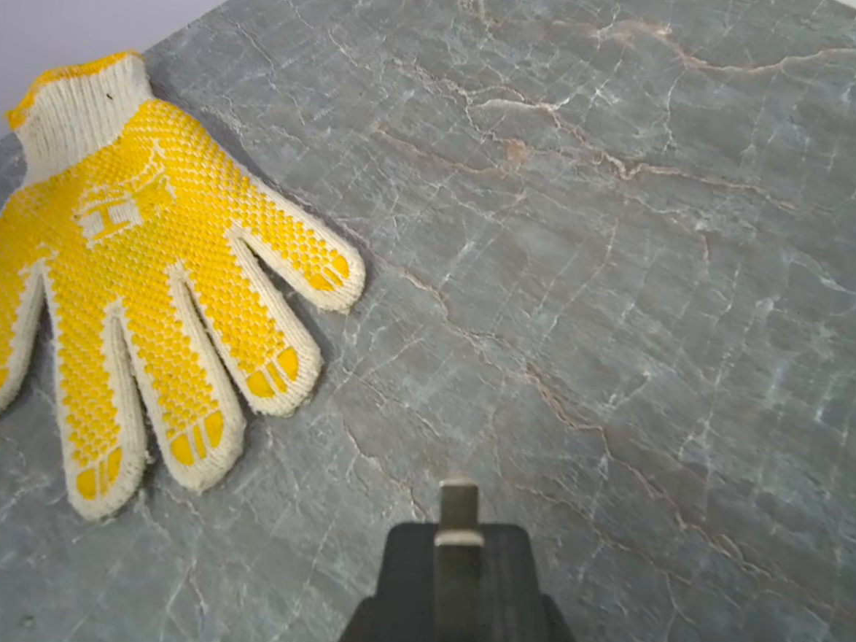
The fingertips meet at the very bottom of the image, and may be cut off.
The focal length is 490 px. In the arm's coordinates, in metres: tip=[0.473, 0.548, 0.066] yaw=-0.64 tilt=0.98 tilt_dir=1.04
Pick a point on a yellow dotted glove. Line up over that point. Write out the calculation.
Yellow dotted glove: pixel (139, 279)
Going straight down, the gripper lands at: (446, 625)
Offset right in the picture ≈ -0.134 m
Offset up in the picture ≈ 0.118 m
Picture right, in the arm's axes = (cos(yaw), sin(yaw)) = (cos(-0.64), sin(-0.64)) = (0.802, -0.597)
Picture up, in the arm's axes = (-sin(yaw), cos(yaw)) = (0.597, 0.802)
Move = offset right × picture right + offset up × picture up = -0.134 × (0.802, -0.597) + 0.118 × (0.597, 0.802) = (-0.037, 0.175) m
Target = tip + move = (0.473, 0.548) + (-0.037, 0.175) = (0.436, 0.723) m
Distance to move = √((-0.037)² + 0.175²) = 0.179 m
Already lined up (within 0.02 m)? 0.179 ≥ 0.02, so no
